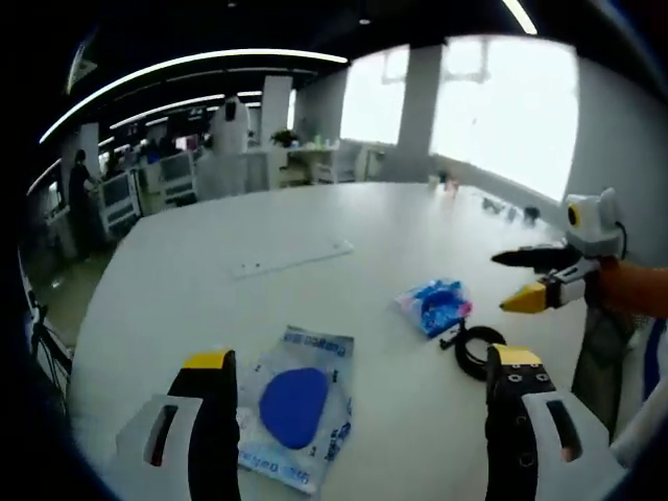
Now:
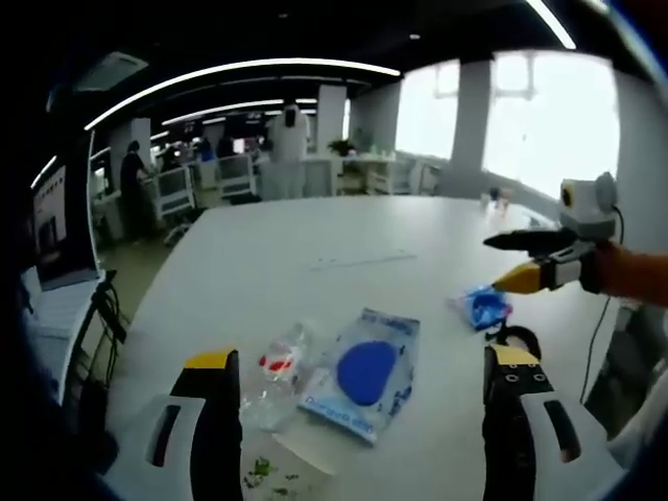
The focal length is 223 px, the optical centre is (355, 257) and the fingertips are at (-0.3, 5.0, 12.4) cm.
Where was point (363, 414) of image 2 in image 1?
[296, 460]
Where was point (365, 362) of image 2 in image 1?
[292, 396]
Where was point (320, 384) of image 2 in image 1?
[242, 427]
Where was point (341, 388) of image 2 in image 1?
[267, 430]
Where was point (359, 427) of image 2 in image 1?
[292, 477]
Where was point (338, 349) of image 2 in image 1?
[258, 381]
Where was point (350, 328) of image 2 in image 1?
[271, 353]
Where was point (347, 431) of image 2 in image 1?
[279, 483]
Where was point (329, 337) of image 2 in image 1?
[247, 366]
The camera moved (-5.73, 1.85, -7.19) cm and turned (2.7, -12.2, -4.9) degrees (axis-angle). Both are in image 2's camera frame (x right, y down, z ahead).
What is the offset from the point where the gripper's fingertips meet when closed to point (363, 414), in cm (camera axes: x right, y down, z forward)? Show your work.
Match in image 1: (296, 460)
Lens distortion: too large to triangulate
Depth by eye ≈ 22.6 cm
Right of the camera ≈ 1.0 cm
Down from the camera ≈ 19.6 cm
From the fingertips = (right, down, depth) − fingertips = (1.0, 19.6, 22.6) − (-0.3, 5.0, 12.4) = (1.3, 14.6, 10.2) cm
Is that point where the fingertips would close? no
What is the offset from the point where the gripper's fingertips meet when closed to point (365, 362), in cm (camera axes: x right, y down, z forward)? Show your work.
Match in image 1: (292, 396)
Lens distortion: too large to triangulate
Depth by eye ≈ 29.4 cm
Right of the camera ≈ 1.5 cm
Down from the camera ≈ 15.1 cm
From the fingertips = (right, down, depth) − fingertips = (1.5, 15.1, 29.4) − (-0.3, 5.0, 12.4) = (1.8, 10.1, 17.0) cm
Is that point where the fingertips would close? no
